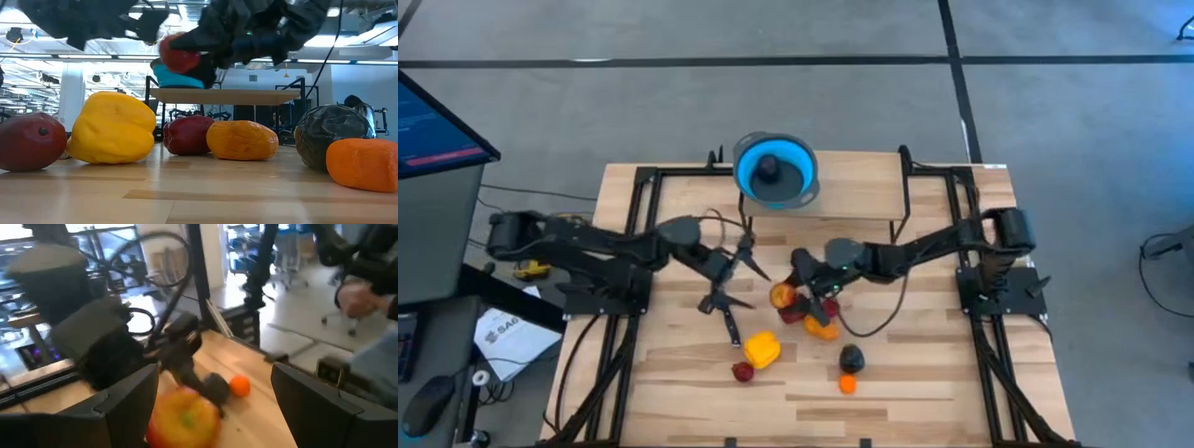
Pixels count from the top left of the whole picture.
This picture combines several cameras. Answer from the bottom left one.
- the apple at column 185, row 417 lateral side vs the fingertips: left
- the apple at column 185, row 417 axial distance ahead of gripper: 2.2 cm
